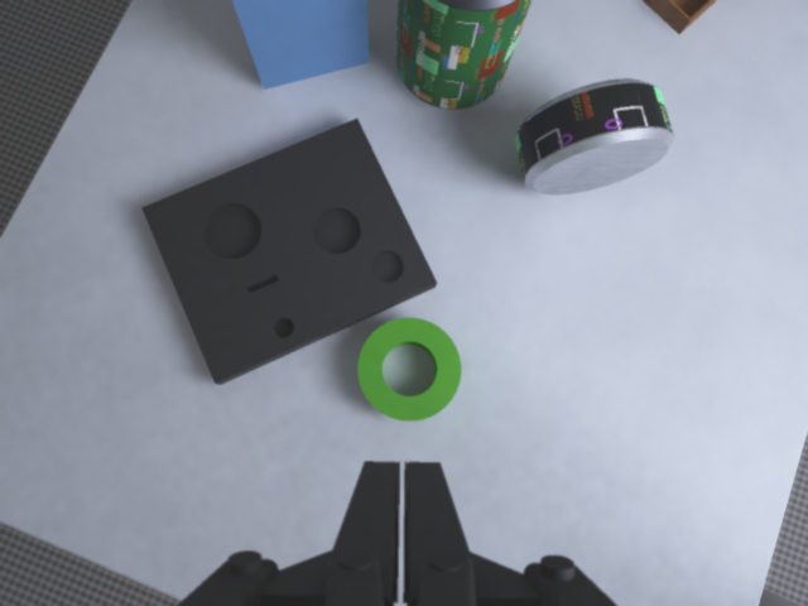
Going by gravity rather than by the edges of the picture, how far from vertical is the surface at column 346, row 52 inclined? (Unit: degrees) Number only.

0

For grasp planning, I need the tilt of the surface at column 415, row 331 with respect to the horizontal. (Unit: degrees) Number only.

0

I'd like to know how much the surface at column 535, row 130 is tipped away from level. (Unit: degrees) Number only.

63

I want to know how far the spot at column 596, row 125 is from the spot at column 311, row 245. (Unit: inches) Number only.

6.9

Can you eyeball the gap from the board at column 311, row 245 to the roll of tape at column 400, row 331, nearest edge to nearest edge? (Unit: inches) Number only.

0.4

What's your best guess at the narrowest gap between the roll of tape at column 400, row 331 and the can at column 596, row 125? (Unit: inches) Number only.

3.9

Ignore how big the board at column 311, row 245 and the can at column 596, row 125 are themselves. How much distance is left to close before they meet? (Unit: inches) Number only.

2.9

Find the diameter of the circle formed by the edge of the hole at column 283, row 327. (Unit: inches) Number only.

0.5

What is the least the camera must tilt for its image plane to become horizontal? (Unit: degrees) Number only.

10

